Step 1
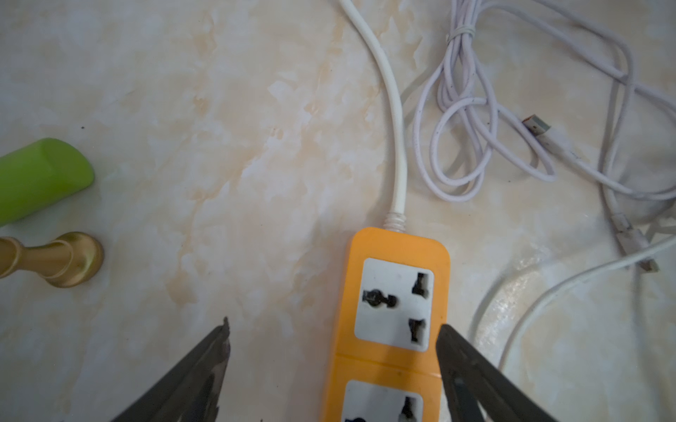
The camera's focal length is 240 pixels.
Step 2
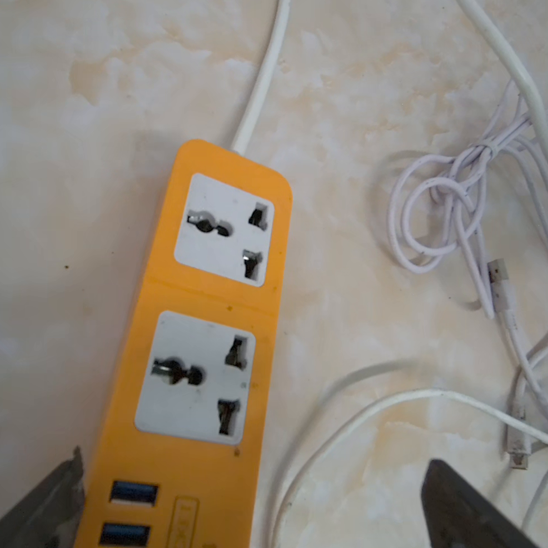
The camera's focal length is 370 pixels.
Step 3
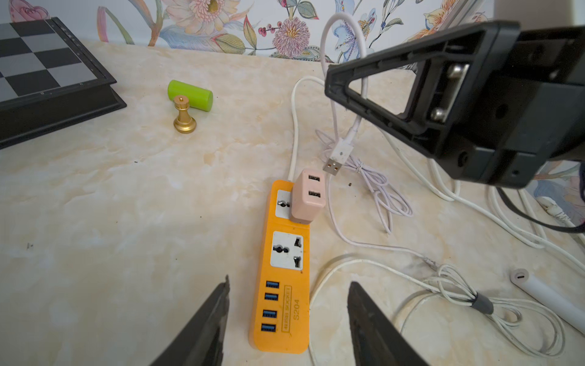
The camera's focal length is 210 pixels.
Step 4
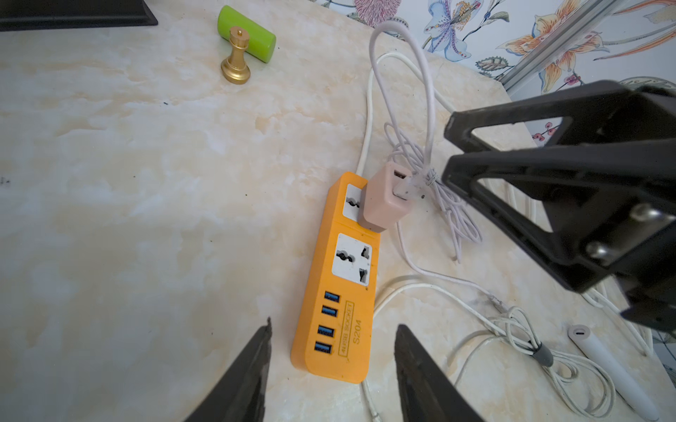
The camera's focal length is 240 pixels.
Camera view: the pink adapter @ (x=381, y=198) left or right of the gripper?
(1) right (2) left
1
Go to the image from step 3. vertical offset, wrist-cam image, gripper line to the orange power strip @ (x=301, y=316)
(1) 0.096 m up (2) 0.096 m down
2
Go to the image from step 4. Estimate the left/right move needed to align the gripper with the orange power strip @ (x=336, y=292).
0.001 m right
